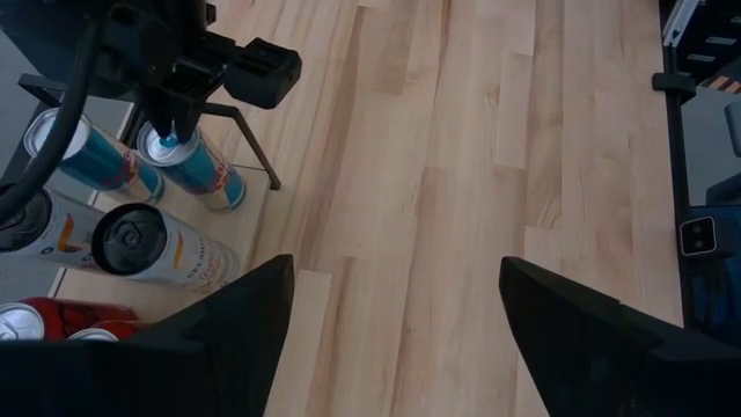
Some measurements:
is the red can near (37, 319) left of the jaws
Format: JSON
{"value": true}
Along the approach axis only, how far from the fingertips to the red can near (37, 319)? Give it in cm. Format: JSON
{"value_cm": 13.8}
